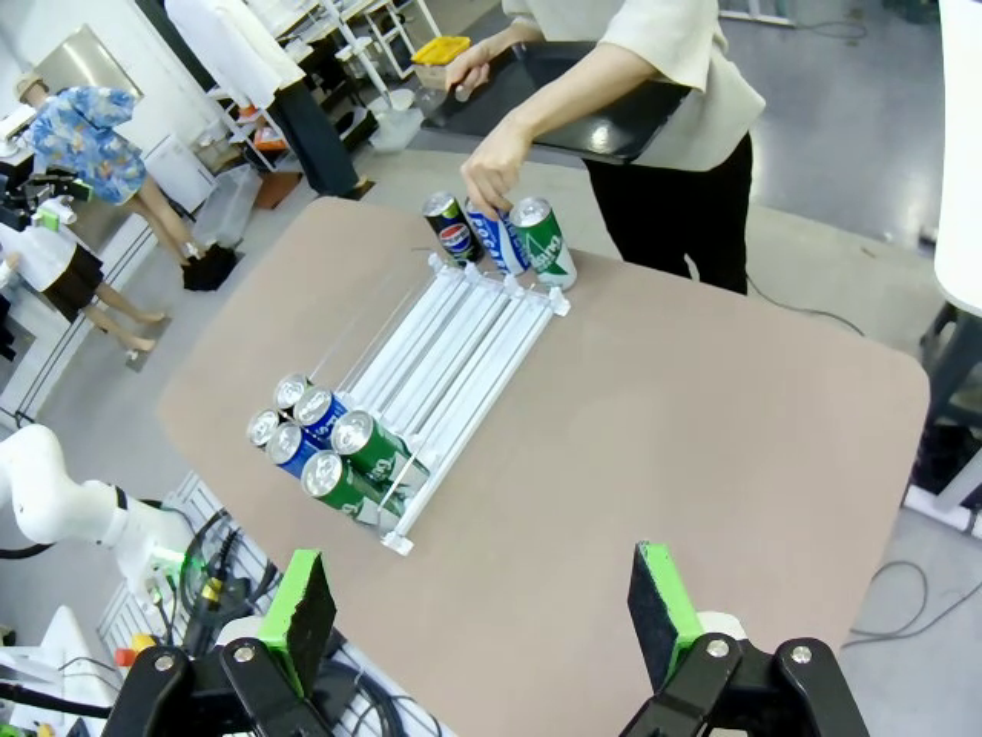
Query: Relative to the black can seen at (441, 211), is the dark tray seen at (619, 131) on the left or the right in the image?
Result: Right.
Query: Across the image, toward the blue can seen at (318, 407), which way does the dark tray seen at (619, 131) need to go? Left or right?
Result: Left.
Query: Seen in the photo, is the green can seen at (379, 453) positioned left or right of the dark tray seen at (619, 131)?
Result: Left.
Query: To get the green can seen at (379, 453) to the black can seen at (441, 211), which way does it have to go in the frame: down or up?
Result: Up.
